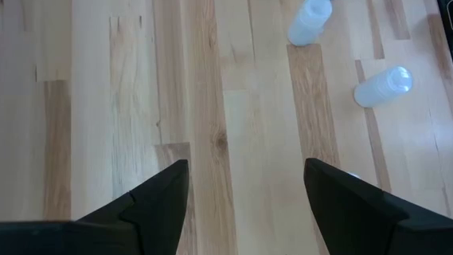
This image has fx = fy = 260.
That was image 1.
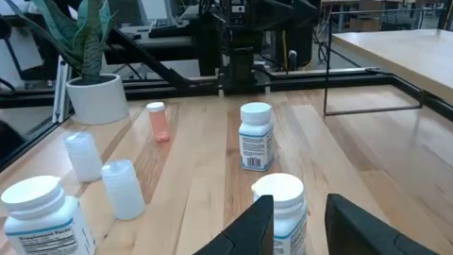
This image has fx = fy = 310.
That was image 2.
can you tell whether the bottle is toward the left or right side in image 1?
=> right
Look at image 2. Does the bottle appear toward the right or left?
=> left
